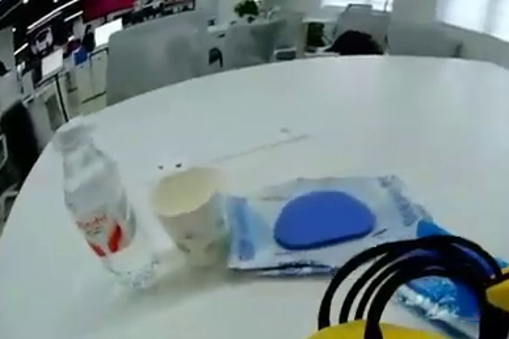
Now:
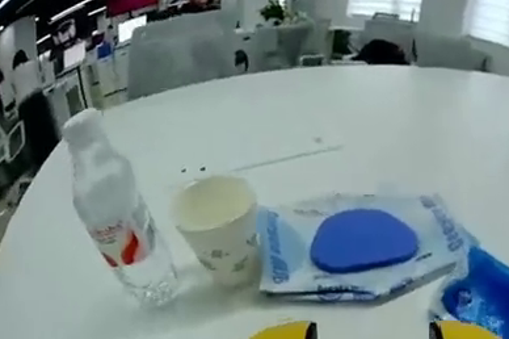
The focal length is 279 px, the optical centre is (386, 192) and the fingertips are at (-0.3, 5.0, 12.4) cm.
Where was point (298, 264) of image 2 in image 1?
[262, 243]
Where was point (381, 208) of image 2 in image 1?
[341, 190]
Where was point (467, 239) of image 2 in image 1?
[421, 215]
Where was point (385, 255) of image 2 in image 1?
[342, 232]
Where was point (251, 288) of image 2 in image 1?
[221, 267]
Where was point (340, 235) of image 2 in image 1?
[301, 216]
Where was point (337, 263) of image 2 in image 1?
[298, 241]
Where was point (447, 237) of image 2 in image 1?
[403, 213]
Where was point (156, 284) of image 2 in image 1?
[139, 269]
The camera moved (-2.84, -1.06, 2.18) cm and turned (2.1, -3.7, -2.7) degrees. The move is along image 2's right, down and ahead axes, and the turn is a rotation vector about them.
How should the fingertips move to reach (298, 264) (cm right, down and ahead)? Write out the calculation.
In image 1: (262, 243)
Lens distortion: too large to triangulate
Depth ≈ 24.0 cm
Right of the camera ≈ -8.0 cm
Down from the camera ≈ 6.5 cm
Offset = (right, down, depth) − fingertips = (-8.0, 6.5, 24.0) − (-0.3, 5.0, 12.4) = (-7.7, 1.5, 11.6) cm
Would the fingertips close on that exact spot? no
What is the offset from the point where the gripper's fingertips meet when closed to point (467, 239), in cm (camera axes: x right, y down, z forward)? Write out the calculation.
In image 1: (421, 215)
Lens distortion: too large to triangulate
Depth ≈ 29.0 cm
Right of the camera ≈ 8.8 cm
Down from the camera ≈ 5.1 cm
Offset = (right, down, depth) − fingertips = (8.8, 5.1, 29.0) − (-0.3, 5.0, 12.4) = (9.1, 0.1, 16.6) cm
Would the fingertips close on that exact spot? no
